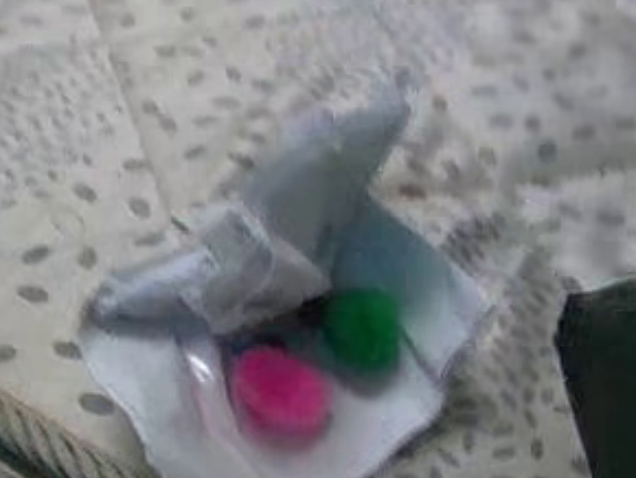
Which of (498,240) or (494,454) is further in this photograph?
(498,240)

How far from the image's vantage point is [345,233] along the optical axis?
0.201 m

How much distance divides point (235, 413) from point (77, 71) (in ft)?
0.500

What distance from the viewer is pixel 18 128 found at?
0.261 meters

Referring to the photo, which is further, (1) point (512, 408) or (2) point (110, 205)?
(2) point (110, 205)

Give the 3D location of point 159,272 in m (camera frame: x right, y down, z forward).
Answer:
(-0.034, 0.007, 0.184)

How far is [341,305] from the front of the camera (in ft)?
0.662

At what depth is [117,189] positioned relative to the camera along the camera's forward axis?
0.803 feet

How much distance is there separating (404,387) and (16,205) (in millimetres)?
116

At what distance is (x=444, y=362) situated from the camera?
19.3 centimetres

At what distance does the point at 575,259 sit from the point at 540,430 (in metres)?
0.059

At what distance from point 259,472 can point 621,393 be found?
9.7cm

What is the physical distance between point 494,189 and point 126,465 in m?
0.135

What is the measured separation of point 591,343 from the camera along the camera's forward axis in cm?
10.1

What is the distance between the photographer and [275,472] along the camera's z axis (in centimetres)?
17.7

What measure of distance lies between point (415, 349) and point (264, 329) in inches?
1.32

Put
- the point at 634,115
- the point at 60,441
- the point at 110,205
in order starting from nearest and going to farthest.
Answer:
1. the point at 60,441
2. the point at 110,205
3. the point at 634,115

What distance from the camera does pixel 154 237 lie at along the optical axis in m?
0.231

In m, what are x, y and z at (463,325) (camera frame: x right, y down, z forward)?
(0.030, 0.018, 0.190)

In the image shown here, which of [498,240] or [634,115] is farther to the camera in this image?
[634,115]

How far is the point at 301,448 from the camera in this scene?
0.601 feet

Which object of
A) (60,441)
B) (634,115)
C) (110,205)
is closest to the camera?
(60,441)

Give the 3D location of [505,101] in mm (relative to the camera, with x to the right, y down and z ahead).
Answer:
(58, -43, 293)
